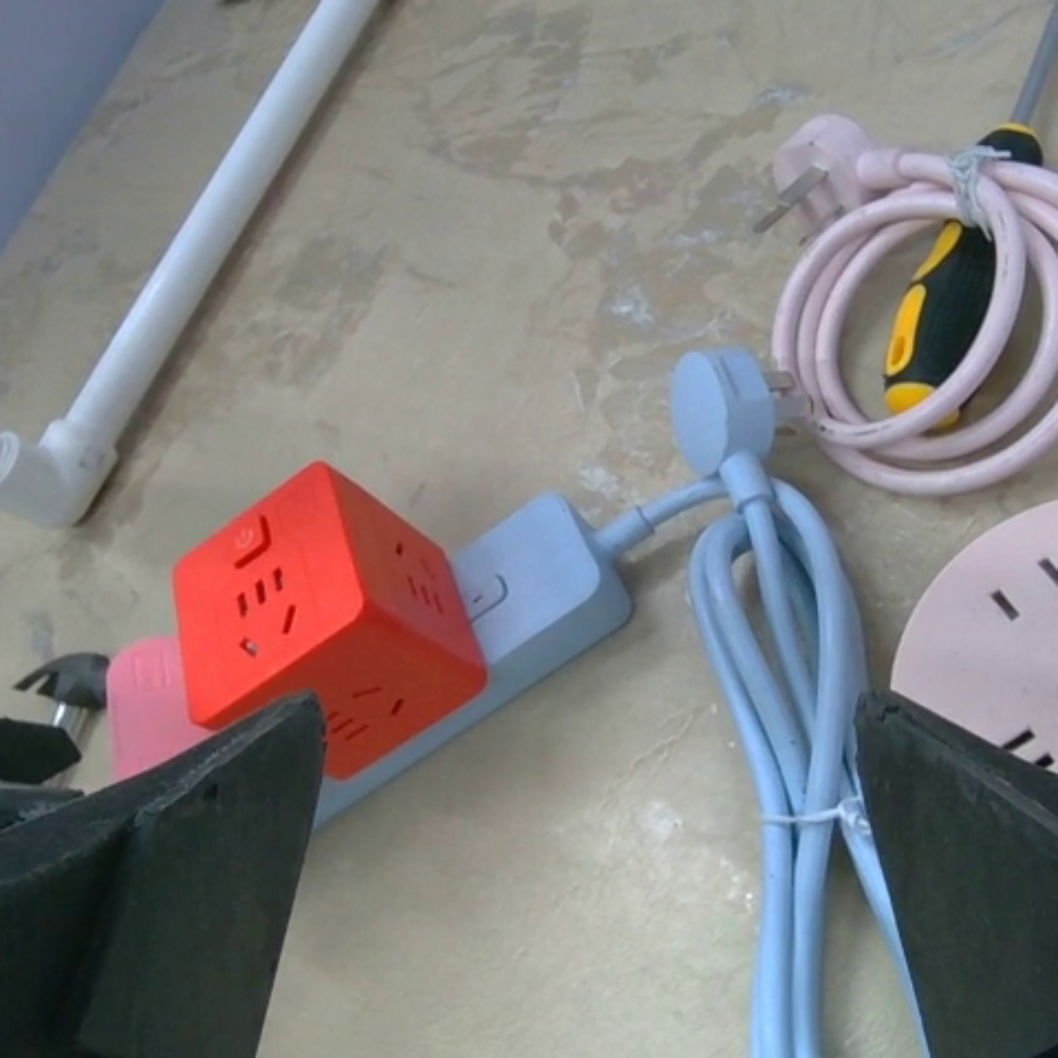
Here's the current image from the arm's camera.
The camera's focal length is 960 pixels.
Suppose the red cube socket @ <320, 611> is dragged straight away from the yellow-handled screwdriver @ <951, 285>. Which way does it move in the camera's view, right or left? left
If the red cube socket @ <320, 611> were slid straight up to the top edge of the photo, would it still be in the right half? no
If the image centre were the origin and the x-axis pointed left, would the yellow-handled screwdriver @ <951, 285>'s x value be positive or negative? negative
